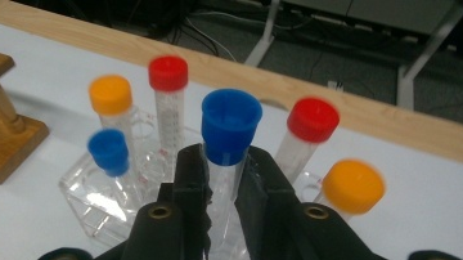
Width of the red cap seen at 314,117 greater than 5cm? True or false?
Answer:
false
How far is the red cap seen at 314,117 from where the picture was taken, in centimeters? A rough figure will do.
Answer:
About 12cm.
